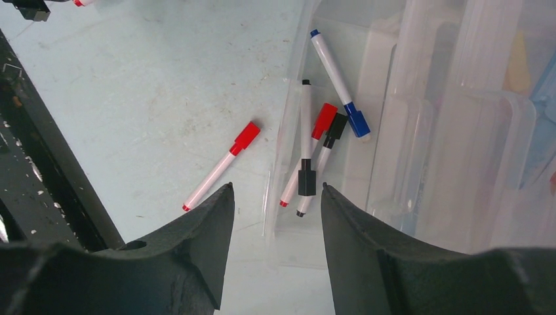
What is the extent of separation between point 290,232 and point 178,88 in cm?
17.9

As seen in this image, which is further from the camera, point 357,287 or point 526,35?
point 526,35

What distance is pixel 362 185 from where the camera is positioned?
0.950ft

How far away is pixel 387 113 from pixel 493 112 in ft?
0.267

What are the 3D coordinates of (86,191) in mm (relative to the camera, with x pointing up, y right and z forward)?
(-32, -184, 265)

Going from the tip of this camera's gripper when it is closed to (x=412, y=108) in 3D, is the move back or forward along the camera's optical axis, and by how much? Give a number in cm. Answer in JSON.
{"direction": "forward", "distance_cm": 4.8}

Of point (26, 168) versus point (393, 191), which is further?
point (26, 168)

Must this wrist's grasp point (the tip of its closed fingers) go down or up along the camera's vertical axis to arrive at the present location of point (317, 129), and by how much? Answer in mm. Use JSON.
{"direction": "up", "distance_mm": 43}

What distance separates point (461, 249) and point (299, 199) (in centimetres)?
15.8

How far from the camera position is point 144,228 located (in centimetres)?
27.4

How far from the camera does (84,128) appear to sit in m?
0.253

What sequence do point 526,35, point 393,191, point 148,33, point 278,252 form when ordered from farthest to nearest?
point 278,252
point 148,33
point 393,191
point 526,35

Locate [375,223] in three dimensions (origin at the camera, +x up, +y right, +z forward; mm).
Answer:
(-22, 31, 94)

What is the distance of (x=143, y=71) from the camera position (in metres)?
0.251

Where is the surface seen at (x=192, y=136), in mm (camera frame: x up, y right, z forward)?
(20, -83, 266)

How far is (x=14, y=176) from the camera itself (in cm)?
25.0

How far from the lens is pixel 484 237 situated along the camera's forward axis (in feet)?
0.474

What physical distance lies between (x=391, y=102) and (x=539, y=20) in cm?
8.8

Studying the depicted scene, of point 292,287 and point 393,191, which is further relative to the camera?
point 292,287

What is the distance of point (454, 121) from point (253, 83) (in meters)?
0.172

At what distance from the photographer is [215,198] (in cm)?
11.9

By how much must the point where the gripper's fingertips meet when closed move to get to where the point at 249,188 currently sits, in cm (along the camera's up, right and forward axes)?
(-1.4, -2.9, 13.1)

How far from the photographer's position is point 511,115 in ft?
0.409

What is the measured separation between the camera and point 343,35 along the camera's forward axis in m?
0.267

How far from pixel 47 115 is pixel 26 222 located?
10.1cm

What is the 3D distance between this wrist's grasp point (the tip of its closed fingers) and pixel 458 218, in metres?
0.099

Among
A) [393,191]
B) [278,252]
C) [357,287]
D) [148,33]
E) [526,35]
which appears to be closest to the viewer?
[357,287]
